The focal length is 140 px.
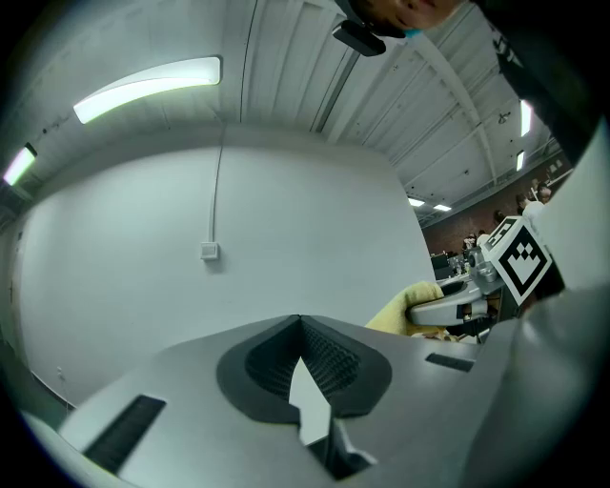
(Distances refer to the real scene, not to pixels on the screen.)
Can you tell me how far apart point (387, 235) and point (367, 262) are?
1.186 ft

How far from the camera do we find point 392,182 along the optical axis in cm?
143.2

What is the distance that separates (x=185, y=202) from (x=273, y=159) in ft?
2.218

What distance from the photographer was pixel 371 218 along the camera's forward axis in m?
1.103

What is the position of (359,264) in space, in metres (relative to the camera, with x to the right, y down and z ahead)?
(0.382, 0.133, 0.931)

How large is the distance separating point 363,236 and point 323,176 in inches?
22.25

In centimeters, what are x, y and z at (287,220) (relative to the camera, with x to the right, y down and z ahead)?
(-9.7, -14.7, 86.1)

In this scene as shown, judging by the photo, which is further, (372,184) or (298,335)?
(372,184)

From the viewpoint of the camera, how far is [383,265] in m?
1.000

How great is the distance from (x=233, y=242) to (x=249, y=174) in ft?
1.585

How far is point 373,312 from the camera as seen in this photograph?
2.812 feet

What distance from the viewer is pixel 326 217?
3.142 feet

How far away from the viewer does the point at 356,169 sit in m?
1.265

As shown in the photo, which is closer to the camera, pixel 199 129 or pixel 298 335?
pixel 298 335

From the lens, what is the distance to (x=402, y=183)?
236.6 cm

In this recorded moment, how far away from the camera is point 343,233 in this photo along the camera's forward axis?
962mm

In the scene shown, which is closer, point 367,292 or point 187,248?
point 187,248

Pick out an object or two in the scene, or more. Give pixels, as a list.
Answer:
- cloth [406,306]
